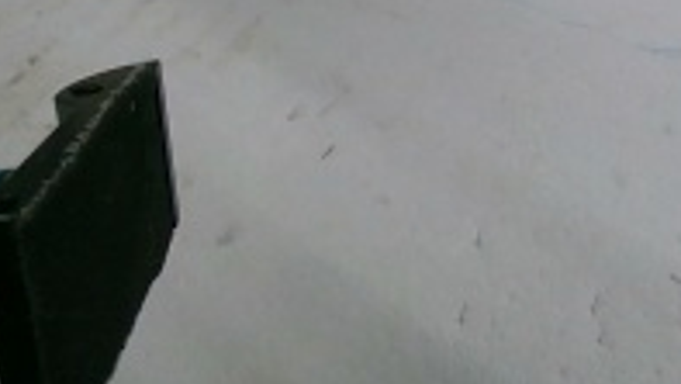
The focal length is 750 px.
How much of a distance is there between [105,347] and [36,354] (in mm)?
14

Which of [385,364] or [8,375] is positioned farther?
[385,364]

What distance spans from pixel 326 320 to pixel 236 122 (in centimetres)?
5.8

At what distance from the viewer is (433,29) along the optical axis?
0.677 feet

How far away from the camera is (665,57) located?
0.199m

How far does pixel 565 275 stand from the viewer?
0.162 m

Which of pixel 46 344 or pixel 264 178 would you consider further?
pixel 264 178

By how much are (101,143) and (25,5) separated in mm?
148

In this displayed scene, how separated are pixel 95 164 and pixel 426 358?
0.087 metres

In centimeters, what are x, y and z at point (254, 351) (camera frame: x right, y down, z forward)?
(-1.7, 3.2, 15.5)

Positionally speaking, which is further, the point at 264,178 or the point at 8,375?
the point at 264,178

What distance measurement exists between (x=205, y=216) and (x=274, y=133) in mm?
28

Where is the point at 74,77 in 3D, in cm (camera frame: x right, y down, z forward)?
(-6.9, -3.0, 19.9)

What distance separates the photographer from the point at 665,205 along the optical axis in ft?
0.562

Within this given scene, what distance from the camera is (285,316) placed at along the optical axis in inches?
6.26

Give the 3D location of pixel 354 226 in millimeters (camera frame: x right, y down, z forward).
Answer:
(3, 8, 171)

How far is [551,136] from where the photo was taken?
0.604 feet

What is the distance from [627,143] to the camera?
182 mm

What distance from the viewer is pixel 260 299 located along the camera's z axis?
16.2 cm

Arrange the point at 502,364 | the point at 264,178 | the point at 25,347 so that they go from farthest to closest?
the point at 264,178 > the point at 502,364 > the point at 25,347

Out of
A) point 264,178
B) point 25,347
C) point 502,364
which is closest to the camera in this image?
point 25,347

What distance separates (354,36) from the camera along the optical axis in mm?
206

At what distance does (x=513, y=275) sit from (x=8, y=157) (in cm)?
12.3
